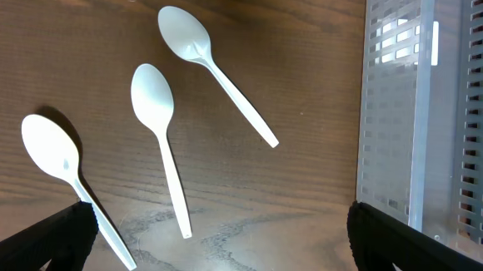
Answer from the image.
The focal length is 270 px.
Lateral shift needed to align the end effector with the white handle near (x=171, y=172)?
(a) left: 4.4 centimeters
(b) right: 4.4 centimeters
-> a
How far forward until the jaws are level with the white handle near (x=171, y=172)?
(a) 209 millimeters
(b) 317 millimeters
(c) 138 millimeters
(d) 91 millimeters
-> c
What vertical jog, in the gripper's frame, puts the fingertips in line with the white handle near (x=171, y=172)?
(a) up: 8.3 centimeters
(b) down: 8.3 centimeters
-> b
